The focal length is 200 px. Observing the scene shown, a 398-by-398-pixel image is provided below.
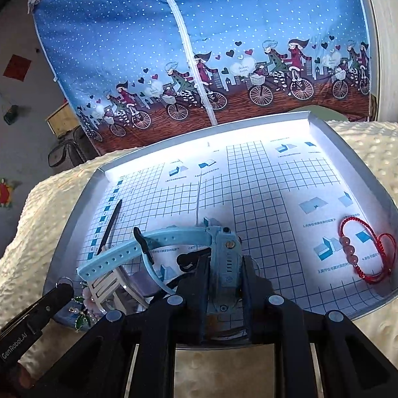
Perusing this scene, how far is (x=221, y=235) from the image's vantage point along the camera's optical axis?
119 millimetres

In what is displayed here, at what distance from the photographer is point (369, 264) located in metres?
0.108

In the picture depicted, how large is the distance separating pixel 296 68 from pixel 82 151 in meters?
1.261

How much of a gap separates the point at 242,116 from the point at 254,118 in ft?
1.983

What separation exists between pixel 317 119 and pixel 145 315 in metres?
0.274

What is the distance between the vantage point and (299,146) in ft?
0.755

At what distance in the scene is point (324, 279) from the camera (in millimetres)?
118

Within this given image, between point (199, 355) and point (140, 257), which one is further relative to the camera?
point (140, 257)

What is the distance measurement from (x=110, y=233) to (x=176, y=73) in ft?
2.340

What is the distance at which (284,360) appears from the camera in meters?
0.041

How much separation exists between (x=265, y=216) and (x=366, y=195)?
101 mm

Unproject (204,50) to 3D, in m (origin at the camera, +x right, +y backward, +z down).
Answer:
(0.005, -0.605, -0.562)

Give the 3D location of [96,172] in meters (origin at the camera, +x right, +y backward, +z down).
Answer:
(-0.175, -0.307, -0.047)

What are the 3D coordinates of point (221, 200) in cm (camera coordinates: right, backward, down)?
(2.3, -20.7, 0.2)

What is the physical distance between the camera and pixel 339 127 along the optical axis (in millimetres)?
229

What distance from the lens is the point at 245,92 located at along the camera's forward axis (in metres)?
0.708

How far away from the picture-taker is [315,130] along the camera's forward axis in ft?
0.730

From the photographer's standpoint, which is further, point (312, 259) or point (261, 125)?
point (261, 125)

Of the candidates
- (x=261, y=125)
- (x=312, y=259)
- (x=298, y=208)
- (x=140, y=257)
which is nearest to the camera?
(x=312, y=259)

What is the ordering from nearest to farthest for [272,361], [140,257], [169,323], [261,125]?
[169,323], [272,361], [140,257], [261,125]

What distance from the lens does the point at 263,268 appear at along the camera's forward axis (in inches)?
5.62

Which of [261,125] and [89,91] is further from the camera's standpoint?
[89,91]
